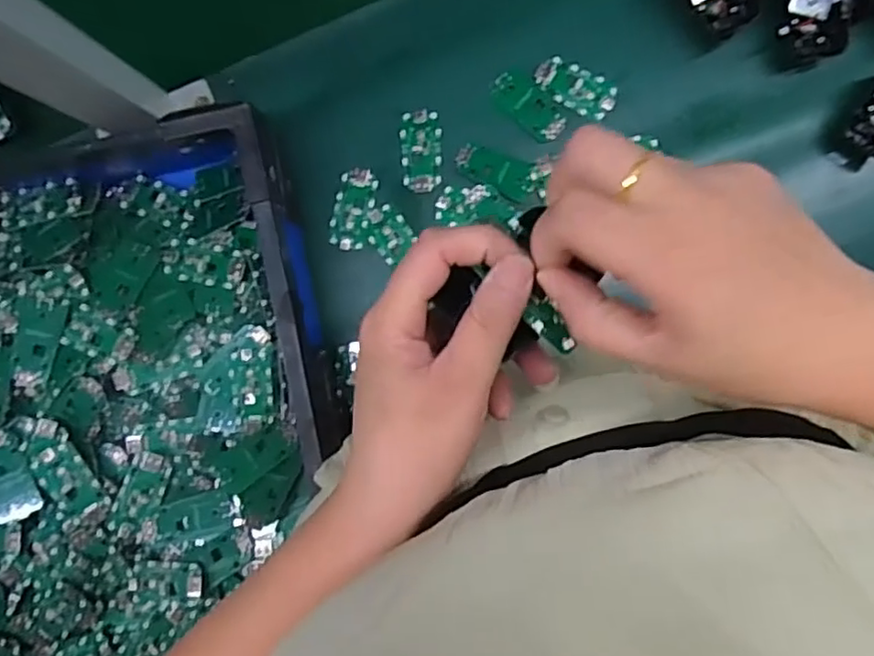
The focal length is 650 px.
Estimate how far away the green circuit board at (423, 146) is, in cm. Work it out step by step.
Edges: (420, 109), (420, 194)
Actual span ≈ 6.8 cm
Span in the image = 194 − 109 = 85 px
Depth = focal length × actual span ÷ span in the image = 650 × 6.8 ÷ 85 = 52.0 cm
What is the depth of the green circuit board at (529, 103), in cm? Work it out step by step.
Edges: (499, 75), (558, 137)
Actual span ≈ 6.7 cm
Span in the image = √((558 − 499)² + (137 − 75)²) = 86 px
Depth = focal length × actual span ÷ span in the image = 650 × 6.7 ÷ 86 = 50.6 cm
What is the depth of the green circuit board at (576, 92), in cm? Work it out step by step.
Edges: (536, 68), (614, 107)
Actual span ≈ 6.9 cm
Span in the image = √((614 − 536)² + (107 − 68)²) = 87 px
Depth = focal length × actual span ÷ span in the image = 650 × 6.9 ÷ 87 = 51.6 cm
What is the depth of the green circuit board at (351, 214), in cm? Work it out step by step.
Edges: (362, 168), (344, 250)
Actual span ≈ 6.8 cm
Span in the image = √((362 − 344)² + (250 − 168)²) = 84 px
Depth = focal length × actual span ÷ span in the image = 650 × 6.8 ÷ 84 = 52.6 cm
